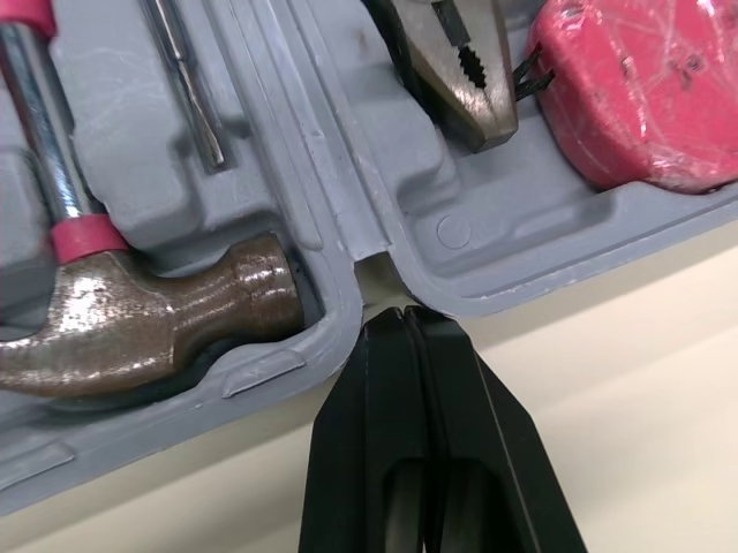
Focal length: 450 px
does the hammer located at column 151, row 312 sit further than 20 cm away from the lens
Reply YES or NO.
NO.
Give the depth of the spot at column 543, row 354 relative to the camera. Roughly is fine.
11 cm.
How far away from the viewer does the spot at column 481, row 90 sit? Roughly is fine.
10 cm.
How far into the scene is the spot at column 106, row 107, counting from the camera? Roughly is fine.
9 cm.
